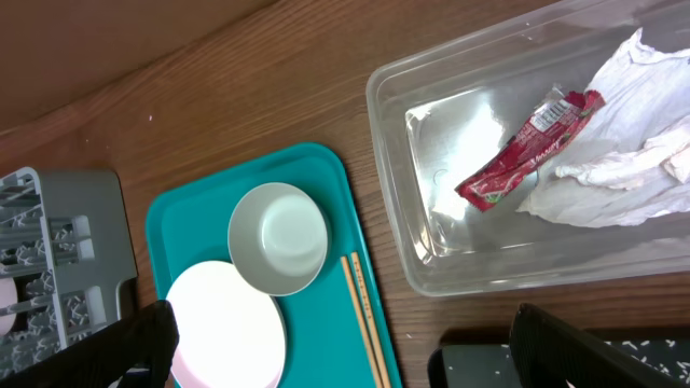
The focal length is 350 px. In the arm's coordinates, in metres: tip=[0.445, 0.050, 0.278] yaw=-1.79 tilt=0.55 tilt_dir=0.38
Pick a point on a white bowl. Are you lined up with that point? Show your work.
White bowl: pixel (276, 231)
Where the gripper would land: (432, 231)
Error right in the picture ~ -0.181 m
Error up in the picture ~ -0.006 m
Picture right, in the arm's axes = (cos(yaw), sin(yaw)) = (cos(-1.79), sin(-1.79)) = (-0.217, -0.976)
Picture up, in the arm's axes = (-sin(yaw), cos(yaw)) = (0.976, -0.217)
Move = error right * picture right + error up * picture up = -0.181 * (-0.217, -0.976) + (-0.006) * (0.976, -0.217) = (0.033, 0.178) m
New position = tip + move = (0.445, 0.050) + (0.033, 0.178) = (0.478, 0.228) m
Distance to move = sqrt(0.033**2 + 0.178**2) = 0.181 m
Lined up (within 0.02 m)? 0.181 >= 0.02, so no
